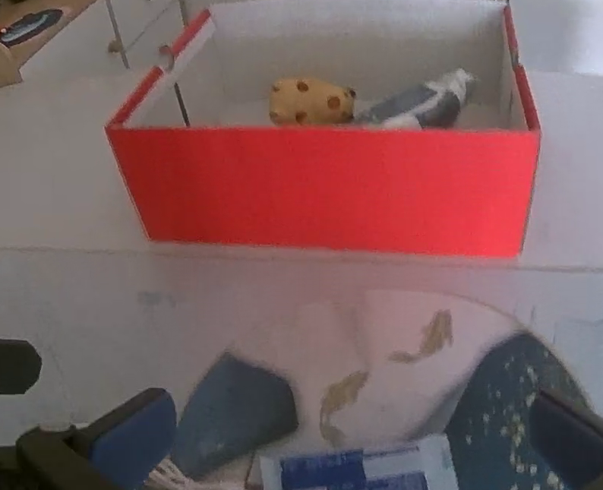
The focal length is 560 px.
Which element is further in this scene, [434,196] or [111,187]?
[111,187]

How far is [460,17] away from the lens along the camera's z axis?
45.6 centimetres

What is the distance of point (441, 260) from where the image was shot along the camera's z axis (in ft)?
1.264

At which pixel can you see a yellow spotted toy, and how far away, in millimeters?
(311,102), 482 millimeters

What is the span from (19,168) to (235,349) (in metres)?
0.363

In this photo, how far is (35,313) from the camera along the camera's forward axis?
403 mm

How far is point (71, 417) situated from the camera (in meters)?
0.333

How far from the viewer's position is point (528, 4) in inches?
43.14

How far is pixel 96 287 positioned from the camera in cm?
41.2

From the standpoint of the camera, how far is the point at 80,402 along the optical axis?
34.1 cm

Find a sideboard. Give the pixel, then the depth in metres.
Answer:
(71, 9), 0.839 metres

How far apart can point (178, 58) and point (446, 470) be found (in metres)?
0.372

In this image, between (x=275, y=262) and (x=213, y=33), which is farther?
(x=213, y=33)

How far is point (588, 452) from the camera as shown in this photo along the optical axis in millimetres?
91

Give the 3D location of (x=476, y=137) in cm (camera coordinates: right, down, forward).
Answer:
(9.9, -6.2, 30.7)

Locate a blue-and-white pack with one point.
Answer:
[418,102]

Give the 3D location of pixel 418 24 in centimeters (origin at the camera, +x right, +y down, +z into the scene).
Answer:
(10.2, -19.8, 47.1)

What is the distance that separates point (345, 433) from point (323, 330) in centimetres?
7.4

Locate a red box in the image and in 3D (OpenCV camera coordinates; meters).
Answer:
[330,193], at (0.019, -0.033, 0.363)

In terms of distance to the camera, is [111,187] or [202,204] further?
[111,187]

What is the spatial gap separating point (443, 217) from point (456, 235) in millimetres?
19
